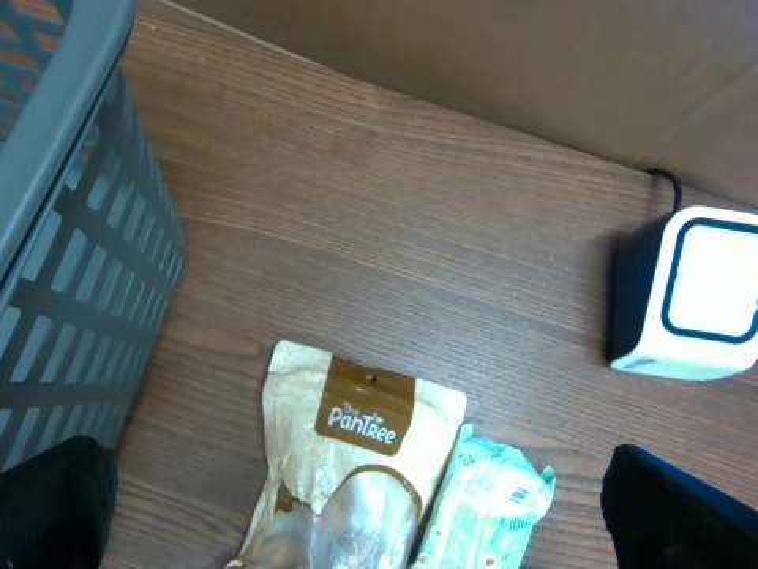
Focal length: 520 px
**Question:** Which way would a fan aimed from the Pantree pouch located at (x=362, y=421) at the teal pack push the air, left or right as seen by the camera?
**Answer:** Right.

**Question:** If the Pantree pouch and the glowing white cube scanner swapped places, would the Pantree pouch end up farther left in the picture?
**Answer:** No.

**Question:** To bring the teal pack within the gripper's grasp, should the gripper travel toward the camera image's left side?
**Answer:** No.

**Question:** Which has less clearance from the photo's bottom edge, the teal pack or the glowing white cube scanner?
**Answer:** The teal pack.

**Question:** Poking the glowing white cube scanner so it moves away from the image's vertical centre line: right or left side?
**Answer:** Left.

